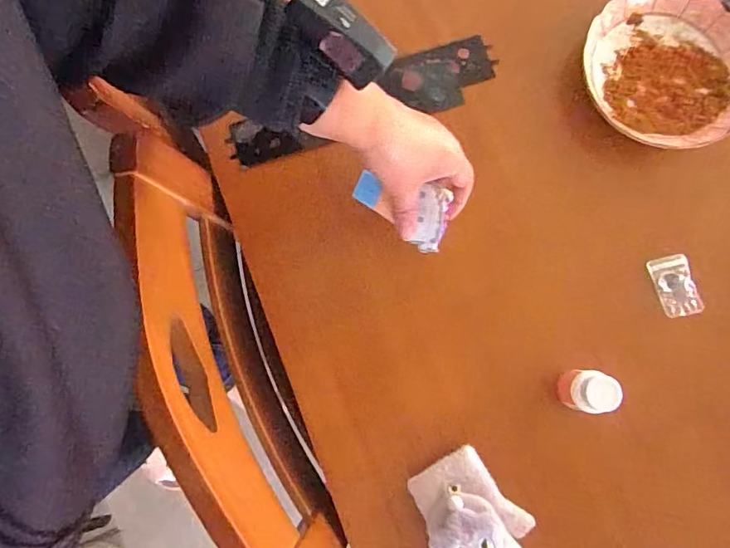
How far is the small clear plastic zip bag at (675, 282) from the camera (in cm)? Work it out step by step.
Opposite edges: (665, 256), (686, 317)
True size ≈ 6.3 cm
Apparent size = √((686 − 665)² + (317 − 256)²) = 65 px
Focal length ≈ 510 px
Depth = focal length × true size / apparent size = 510 × 6.3 / 65 = 49.4 cm
